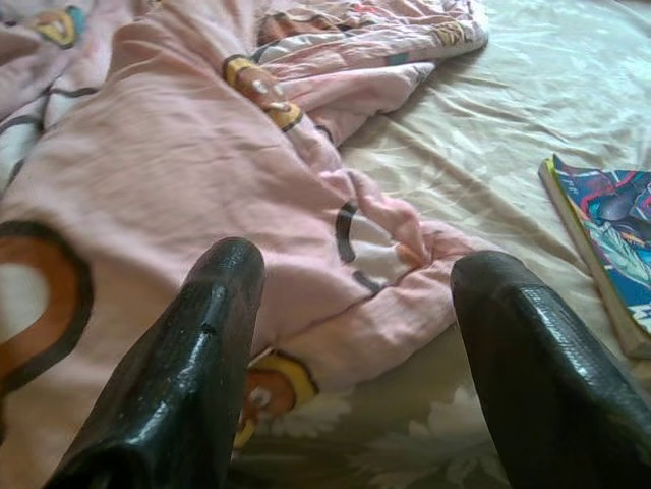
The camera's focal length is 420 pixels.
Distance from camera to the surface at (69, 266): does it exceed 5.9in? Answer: Yes
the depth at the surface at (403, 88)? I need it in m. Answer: Maybe 0.426m.
